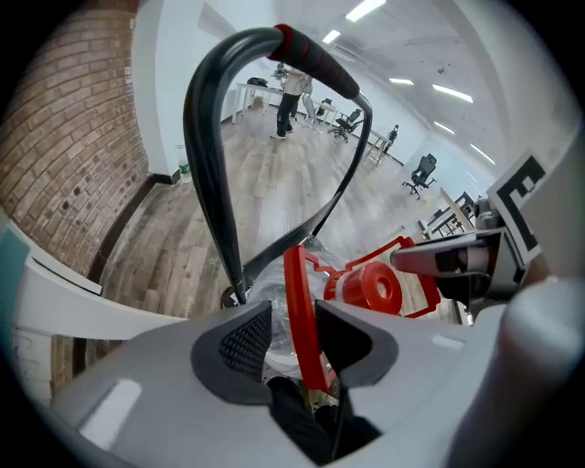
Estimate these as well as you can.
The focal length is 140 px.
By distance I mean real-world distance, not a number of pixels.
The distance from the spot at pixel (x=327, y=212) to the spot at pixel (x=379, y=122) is 647.6 centimeters.
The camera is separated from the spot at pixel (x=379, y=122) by 400.1 centimeters.
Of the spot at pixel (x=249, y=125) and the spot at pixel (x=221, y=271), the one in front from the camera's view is the spot at pixel (x=221, y=271).
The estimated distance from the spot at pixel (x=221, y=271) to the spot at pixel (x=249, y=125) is 264.1 centimeters.
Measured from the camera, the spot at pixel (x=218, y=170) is 9.1 centimeters away.
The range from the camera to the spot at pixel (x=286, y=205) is 112.5 centimeters.
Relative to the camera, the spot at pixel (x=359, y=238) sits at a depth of 118.6 centimeters.
